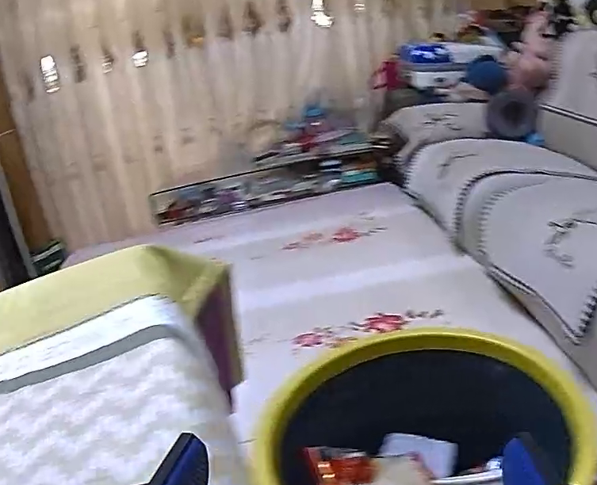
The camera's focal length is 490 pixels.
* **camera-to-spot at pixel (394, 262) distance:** 1.64 m
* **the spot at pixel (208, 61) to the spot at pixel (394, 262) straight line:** 1.79 m
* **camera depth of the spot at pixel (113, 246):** 2.61 m
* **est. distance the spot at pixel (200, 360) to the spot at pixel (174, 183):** 2.64 m
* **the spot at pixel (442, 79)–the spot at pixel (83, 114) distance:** 2.00 m
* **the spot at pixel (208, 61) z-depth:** 2.71 m
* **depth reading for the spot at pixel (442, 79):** 2.14 m
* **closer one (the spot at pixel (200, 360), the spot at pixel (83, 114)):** the spot at pixel (200, 360)
